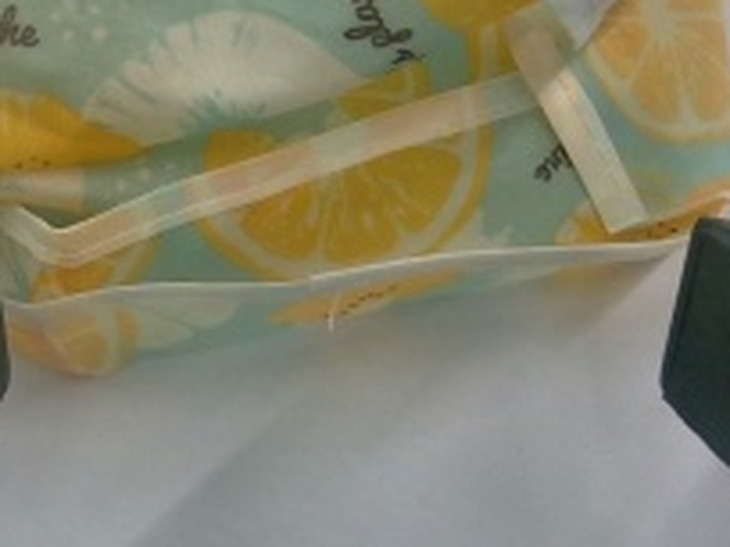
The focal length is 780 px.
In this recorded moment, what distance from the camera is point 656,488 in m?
0.118

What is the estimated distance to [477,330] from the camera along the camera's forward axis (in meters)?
0.133

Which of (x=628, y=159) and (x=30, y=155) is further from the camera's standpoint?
(x=628, y=159)

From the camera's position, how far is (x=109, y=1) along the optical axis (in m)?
0.104

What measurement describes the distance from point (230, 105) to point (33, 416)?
6.3 centimetres

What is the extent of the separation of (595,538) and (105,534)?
0.235 ft

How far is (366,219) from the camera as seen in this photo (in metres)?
0.129

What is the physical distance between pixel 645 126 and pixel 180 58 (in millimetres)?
82

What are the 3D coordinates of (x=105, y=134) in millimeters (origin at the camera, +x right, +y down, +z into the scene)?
(-38, -20, 110)

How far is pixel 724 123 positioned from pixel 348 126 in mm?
73

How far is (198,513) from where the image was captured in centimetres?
11.6

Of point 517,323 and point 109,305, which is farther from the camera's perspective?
point 517,323

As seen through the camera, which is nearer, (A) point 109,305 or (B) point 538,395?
(A) point 109,305

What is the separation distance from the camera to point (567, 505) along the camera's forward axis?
11.6cm

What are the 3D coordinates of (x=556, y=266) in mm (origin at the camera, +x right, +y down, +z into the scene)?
(29, -1, 123)

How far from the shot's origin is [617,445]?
0.399ft

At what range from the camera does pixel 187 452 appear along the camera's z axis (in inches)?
4.79

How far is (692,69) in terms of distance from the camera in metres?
0.151

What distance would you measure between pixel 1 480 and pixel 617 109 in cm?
12.0

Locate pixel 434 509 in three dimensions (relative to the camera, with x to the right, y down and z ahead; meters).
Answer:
(0.010, 0.035, 0.116)

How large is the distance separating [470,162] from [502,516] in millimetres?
57
